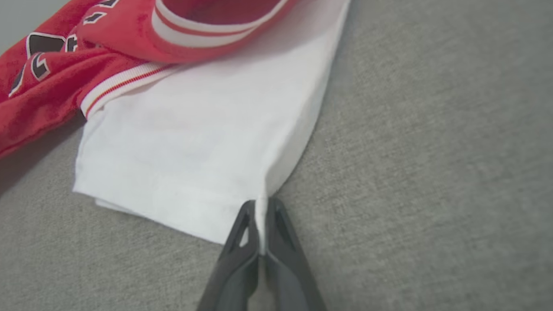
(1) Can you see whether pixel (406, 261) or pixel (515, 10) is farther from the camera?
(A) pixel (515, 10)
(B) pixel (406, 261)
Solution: (A)
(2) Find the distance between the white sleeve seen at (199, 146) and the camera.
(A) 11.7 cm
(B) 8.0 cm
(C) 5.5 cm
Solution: (A)
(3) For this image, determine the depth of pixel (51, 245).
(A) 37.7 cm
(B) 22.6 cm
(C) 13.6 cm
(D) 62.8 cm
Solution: (C)
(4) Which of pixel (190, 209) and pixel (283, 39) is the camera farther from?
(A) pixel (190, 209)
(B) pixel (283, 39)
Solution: (B)
